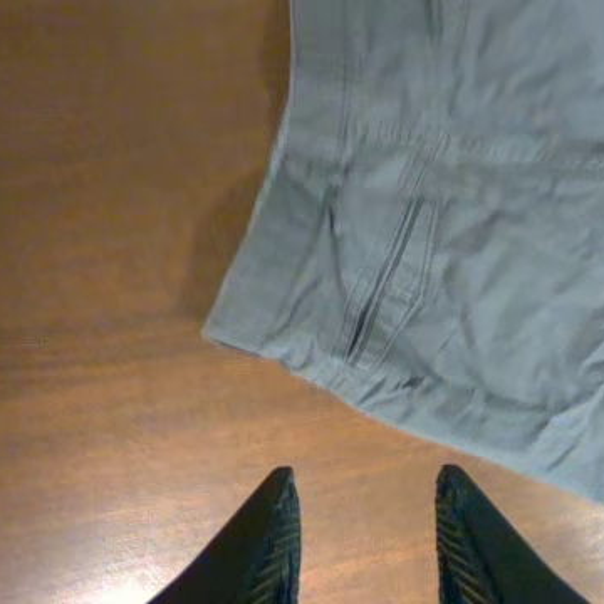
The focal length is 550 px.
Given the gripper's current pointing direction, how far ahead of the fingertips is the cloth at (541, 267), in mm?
270 millimetres from the fingertips.
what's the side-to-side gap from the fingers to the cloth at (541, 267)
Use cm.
11.3 centimetres right, approximately.
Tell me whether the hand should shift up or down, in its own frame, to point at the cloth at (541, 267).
Move down.
